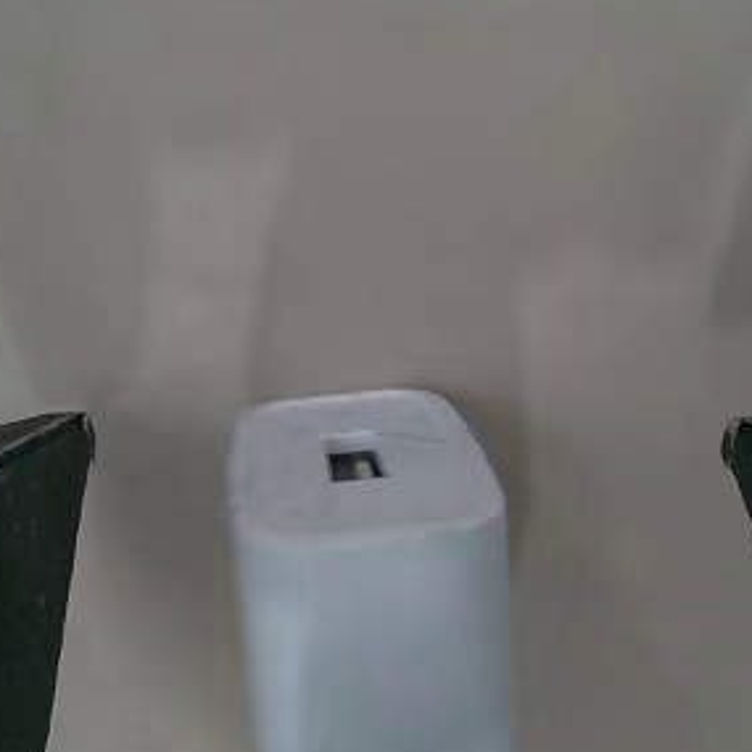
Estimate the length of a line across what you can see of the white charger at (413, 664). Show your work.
True size ≈ 2.2 cm
Edge pixels: (250, 680), (507, 656)
Size in pixels = √((507 − 250)² + (680 − 656)²) = 258 px
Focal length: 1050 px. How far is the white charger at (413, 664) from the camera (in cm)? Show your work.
Depth = focal length × true size / size in pixels = 1050 × 2.2 / 258 = 9.0 cm
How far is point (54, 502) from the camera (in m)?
0.093
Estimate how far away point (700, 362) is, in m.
0.118
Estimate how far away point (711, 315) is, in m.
0.117
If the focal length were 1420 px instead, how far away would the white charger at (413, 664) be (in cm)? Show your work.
Depth = focal length × true size / size in pixels = 1420 × 2.2 / 258 = 12.1 cm
